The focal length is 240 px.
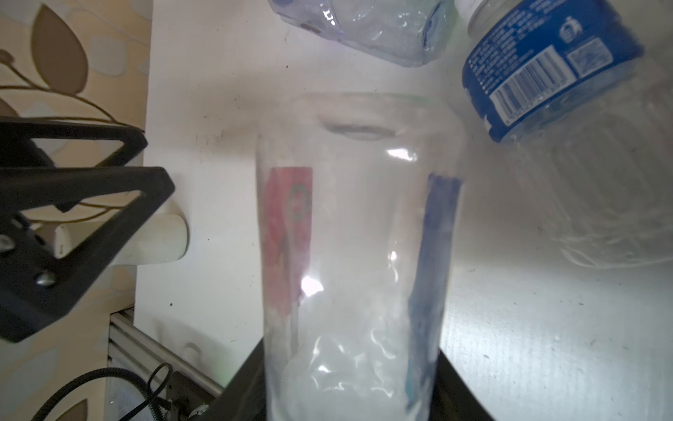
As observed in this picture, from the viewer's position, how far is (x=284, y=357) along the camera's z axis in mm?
85

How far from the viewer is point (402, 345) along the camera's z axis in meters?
0.096

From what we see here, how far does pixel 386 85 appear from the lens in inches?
7.98

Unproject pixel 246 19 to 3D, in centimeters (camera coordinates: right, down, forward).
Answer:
(-12.0, -21.0, 28.7)

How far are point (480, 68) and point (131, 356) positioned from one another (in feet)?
1.955

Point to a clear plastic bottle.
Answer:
(357, 225)

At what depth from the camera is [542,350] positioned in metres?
0.151

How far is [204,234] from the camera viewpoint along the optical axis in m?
0.317

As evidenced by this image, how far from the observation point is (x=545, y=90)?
0.105m

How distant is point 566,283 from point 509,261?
3.1cm

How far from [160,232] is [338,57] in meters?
0.296

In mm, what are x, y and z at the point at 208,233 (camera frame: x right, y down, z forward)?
(-182, 37, 313)

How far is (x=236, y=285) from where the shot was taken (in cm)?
28.6

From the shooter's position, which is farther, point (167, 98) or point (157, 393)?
point (167, 98)

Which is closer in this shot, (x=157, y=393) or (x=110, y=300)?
(x=157, y=393)

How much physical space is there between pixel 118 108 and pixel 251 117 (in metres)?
0.330

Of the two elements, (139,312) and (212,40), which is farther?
(139,312)

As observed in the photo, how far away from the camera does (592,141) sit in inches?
3.92
